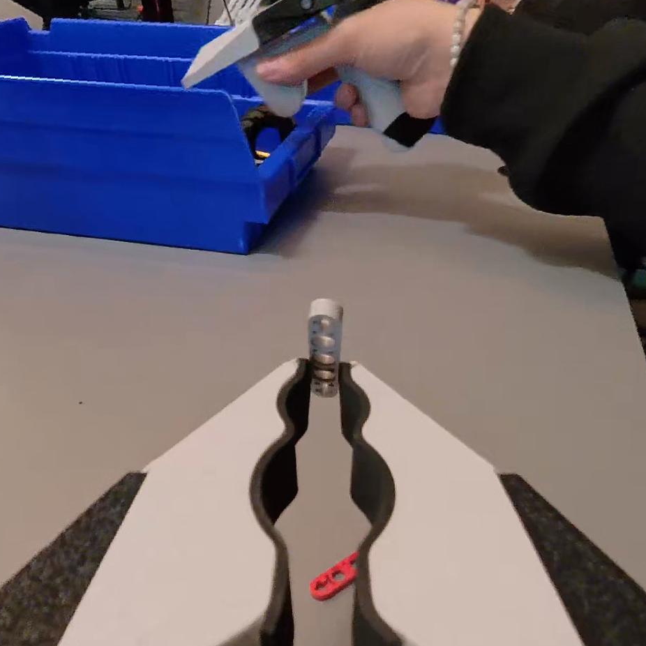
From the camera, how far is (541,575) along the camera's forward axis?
0.237ft

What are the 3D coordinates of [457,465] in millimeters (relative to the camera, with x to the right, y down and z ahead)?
(24, 26, 95)

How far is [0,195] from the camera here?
0.424m

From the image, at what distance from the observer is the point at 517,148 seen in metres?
0.365

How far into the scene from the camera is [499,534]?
0.262ft

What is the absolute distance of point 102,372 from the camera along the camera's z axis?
11.54 inches

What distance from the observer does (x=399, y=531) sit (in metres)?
0.080

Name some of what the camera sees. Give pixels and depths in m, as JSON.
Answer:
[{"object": "grey beam", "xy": [324, 337], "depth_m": 0.136}]

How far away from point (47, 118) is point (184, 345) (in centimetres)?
17.4

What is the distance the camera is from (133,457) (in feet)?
0.788

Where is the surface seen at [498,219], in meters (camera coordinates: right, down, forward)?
(0.137, -0.072, 0.459)

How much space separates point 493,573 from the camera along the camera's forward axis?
7.3 cm
